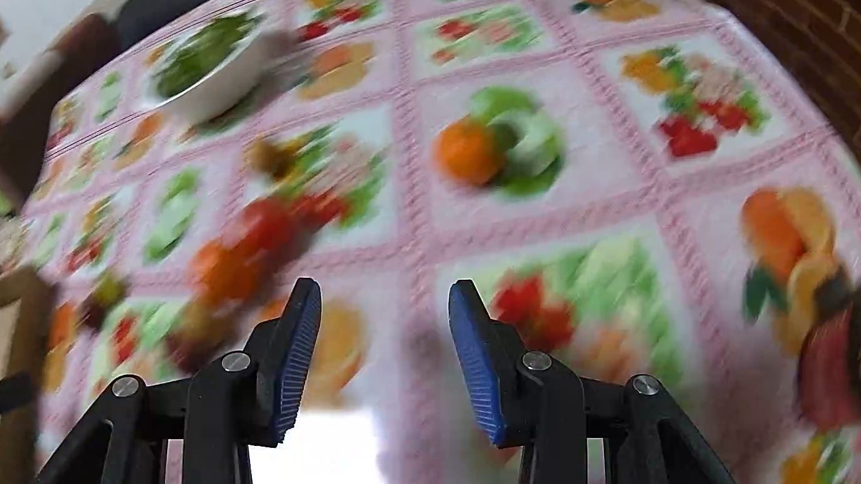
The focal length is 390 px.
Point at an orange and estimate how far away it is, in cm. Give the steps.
Pixel: (465, 151)
Edges: (444, 129), (493, 178)
Apparent size = sqrt((493 - 444)**2 + (178 - 129)**2) = 69 px
Actual size ~ 3.4 cm
Distance from the camera = focal length * actual size / apparent size = 390 * 3.4 / 69 = 19.2 cm
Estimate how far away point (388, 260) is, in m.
0.183
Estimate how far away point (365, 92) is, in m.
0.275
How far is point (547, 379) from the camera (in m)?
0.069
